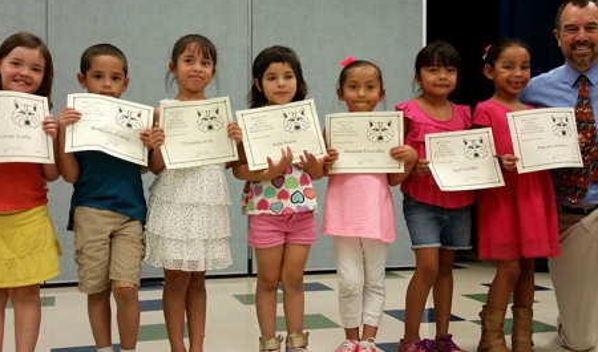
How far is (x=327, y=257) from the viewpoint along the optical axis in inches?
171

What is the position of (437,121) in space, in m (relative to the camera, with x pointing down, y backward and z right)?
(-0.21, -2.36, 0.52)

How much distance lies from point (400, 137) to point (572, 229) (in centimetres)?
81

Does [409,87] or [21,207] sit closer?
[21,207]

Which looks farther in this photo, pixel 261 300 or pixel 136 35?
pixel 136 35

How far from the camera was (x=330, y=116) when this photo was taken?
2.22 metres

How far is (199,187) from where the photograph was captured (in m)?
2.05

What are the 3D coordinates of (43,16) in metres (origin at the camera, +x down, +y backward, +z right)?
(-0.98, -3.68, -1.58)

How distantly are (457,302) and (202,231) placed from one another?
2.00m

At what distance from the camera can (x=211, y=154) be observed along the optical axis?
6.76ft

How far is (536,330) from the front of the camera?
9.56 ft

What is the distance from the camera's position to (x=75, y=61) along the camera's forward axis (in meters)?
3.72

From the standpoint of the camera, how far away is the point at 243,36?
4.05 metres

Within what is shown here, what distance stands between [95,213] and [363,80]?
106 cm

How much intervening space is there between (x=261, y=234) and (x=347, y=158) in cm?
41

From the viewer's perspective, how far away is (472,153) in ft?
7.41

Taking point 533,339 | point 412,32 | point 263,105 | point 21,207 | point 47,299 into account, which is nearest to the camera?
point 21,207

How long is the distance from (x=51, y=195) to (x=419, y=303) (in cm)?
245

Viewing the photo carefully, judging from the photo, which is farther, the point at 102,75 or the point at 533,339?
the point at 533,339

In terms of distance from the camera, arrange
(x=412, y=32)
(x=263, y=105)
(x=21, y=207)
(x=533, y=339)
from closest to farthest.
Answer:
1. (x=21, y=207)
2. (x=263, y=105)
3. (x=533, y=339)
4. (x=412, y=32)

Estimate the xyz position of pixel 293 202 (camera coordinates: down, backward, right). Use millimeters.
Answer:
(91, -2132, -22)

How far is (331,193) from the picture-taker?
7.44 ft

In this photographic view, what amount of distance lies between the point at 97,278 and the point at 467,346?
1.53 metres
